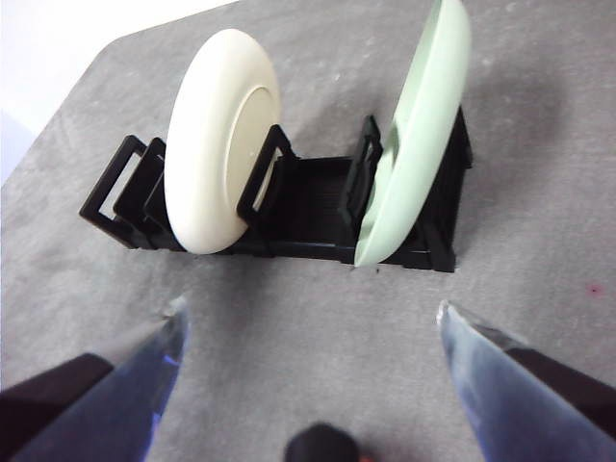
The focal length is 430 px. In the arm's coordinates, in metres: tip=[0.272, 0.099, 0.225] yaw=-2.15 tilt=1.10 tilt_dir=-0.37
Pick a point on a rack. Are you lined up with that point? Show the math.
Rack: at (318, 206)
Where the gripper would land if lowered vertically: (435, 459)
Offset right in the image ≈ -0.076 m
Offset up in the image ≈ 0.235 m
Image right, in the arm's axes = (cos(yaw), sin(yaw)) = (cos(-2.15), sin(-2.15)) = (-0.547, -0.837)
Image up, in the arm's axes = (-sin(yaw), cos(yaw)) = (0.837, -0.547)
Move = offset right · image right + offset up · image up = -0.076 · (-0.547, -0.837) + 0.235 · (0.837, -0.547) = (0.238, -0.065) m
Target = tip + move = (0.272, 0.099) + (0.238, -0.065) = (0.510, 0.034) m
Distance to move = √(0.238² + (-0.065)²) = 0.247 m
Lined up (within 0.02 m)? 0.247 ≥ 0.02, so no
